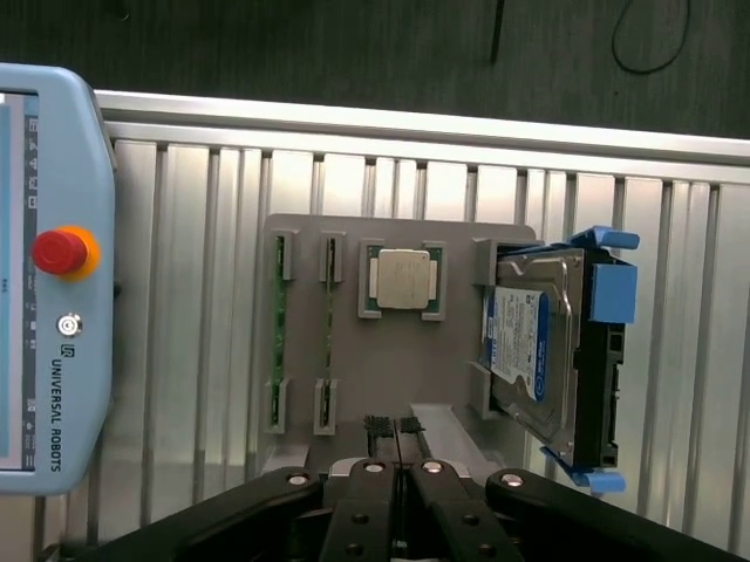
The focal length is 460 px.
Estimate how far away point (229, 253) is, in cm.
35.5
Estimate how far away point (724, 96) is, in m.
1.270
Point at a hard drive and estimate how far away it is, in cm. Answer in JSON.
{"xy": [560, 305], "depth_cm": 22.6}
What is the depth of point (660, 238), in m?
0.374
